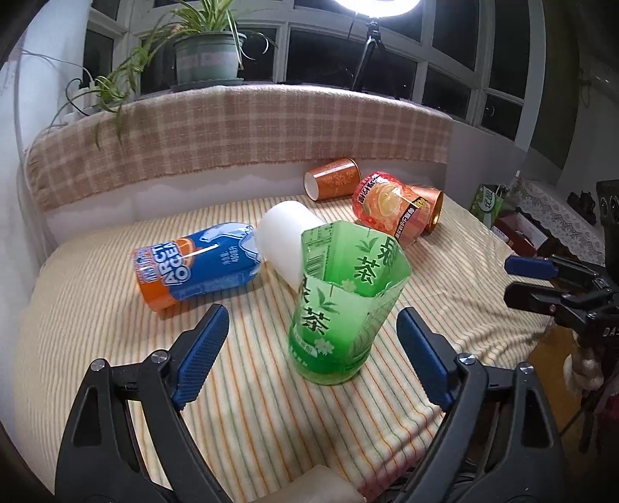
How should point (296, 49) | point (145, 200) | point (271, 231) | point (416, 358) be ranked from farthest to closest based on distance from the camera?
point (296, 49)
point (145, 200)
point (271, 231)
point (416, 358)

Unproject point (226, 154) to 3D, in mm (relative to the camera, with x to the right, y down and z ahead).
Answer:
(-134, -146, 347)

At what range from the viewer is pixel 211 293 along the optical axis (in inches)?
9.20

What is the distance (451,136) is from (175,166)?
63.3 cm

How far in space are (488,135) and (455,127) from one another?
19.5 centimetres

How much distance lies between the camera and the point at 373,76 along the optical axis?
1056mm

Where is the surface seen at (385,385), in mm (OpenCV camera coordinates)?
(63, 120, 171)

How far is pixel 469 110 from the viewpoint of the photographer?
1.415 meters

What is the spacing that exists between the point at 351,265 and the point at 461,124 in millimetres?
600

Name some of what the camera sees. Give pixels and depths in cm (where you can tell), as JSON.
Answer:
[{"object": "green box", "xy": [489, 203], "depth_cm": 66.3}, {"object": "potted plant", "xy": [209, 50]}, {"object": "red-orange cup", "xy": [393, 207], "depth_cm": 29.3}, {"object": "green cut-bottle cup", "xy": [344, 302], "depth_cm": 10.9}, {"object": "blue cup", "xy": [197, 267], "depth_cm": 19.6}, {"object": "striped cloth", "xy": [97, 310]}]

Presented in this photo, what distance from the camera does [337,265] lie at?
0.158m

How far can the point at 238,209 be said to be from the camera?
1.226 ft

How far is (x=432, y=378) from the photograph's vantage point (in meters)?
0.070

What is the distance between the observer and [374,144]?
17.19 inches

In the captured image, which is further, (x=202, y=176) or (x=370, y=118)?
(x=370, y=118)

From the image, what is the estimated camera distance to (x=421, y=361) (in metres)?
0.082

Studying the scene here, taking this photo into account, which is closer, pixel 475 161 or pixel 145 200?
pixel 145 200

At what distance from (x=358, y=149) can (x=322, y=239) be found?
35.1 cm
